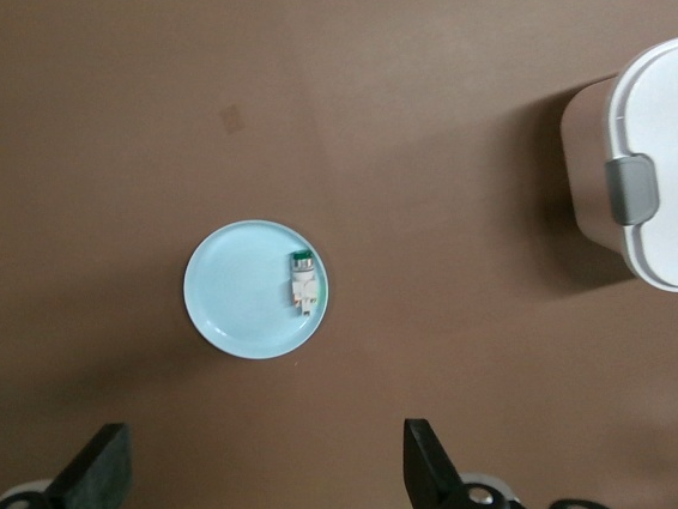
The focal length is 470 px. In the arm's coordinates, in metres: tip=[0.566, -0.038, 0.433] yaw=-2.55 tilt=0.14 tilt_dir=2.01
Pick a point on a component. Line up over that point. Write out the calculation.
Component: pixel (303, 285)
Spot straight below the gripper: (297, 226)
Gap right in the picture ≈ 0.006 m
Gap up in the picture ≈ -0.068 m
Picture right, in the arm's axes = (cos(yaw), sin(yaw)) = (cos(-2.55), sin(-2.55)) = (-0.830, -0.558)
Picture up, in the arm's axes = (-sin(yaw), cos(yaw)) = (0.558, -0.830)
Move = gap right × picture right + gap up × picture up = 0.006 × (-0.830, -0.558) + (-0.068) × (0.558, -0.830) = (-0.043, 0.053) m
New position = tip + move = (0.566, -0.038) + (-0.043, 0.053) = (0.523, 0.015) m
Distance to move = √((-0.043)² + 0.053²) = 0.068 m
Lined up before moving (within 0.02 m)? 0.068 ≥ 0.02, so no
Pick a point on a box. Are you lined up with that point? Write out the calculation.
Box: pixel (648, 157)
Spot straight below the gripper: (297, 226)
Gap right in the picture ≈ 0.328 m
Gap up in the picture ≈ 0.085 m
Picture right, in the arm's axes = (cos(yaw), sin(yaw)) = (cos(-2.55), sin(-2.55)) = (-0.830, -0.558)
Picture up, in the arm's axes = (-sin(yaw), cos(yaw)) = (0.558, -0.830)
Move = gap right × picture right + gap up × picture up = 0.328 × (-0.830, -0.558) + 0.085 × (0.558, -0.830) = (-0.225, -0.254) m
New position = tip + move = (0.566, -0.038) + (-0.225, -0.254) = (0.341, -0.292) m
Distance to move = √((-0.225)² + (-0.254)²) = 0.339 m
Lined up (within 0.02 m)? 0.339 ≥ 0.02, so no
